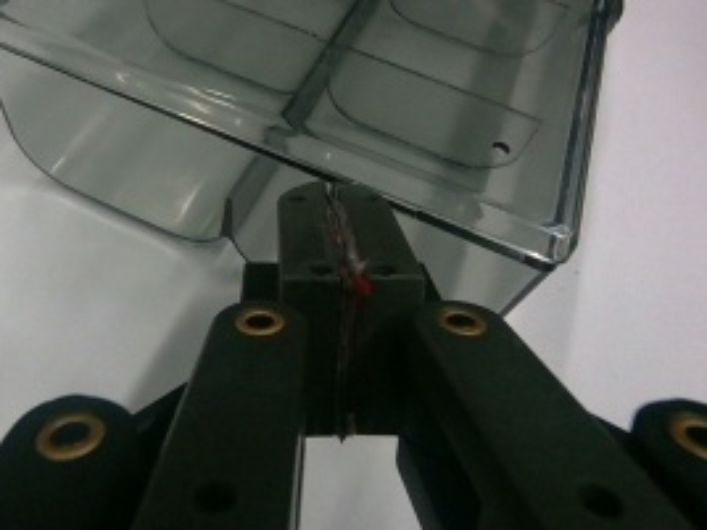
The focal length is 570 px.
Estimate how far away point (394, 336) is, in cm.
7.4
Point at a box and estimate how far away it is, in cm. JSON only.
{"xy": [241, 46], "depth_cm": 19.1}
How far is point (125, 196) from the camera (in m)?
0.141
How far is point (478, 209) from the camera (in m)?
0.099
